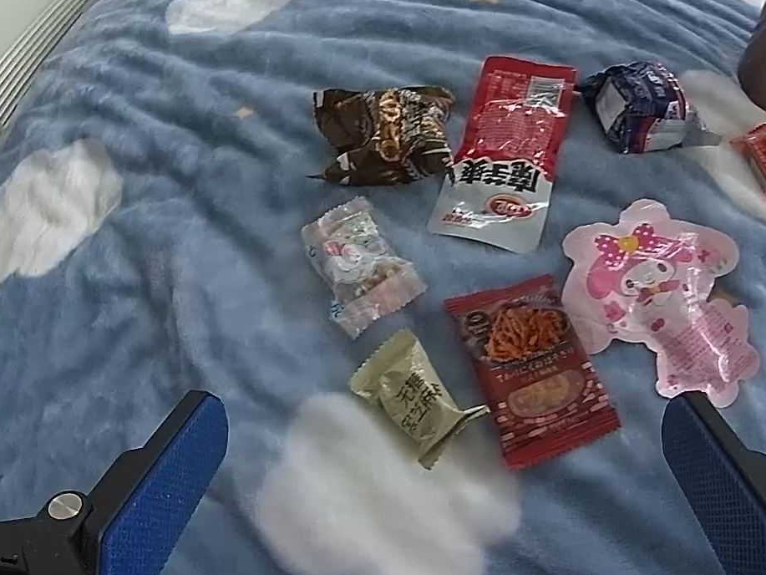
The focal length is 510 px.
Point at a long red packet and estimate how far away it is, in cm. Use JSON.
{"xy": [504, 142], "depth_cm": 30.3}
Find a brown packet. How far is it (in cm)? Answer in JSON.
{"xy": [383, 134], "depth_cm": 28.0}
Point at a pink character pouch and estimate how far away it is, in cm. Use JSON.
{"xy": [664, 294], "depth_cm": 24.7}
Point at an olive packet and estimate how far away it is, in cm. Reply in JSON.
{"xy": [413, 399], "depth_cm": 22.1}
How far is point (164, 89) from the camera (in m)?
0.371
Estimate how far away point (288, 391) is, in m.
0.232
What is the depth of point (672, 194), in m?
0.279
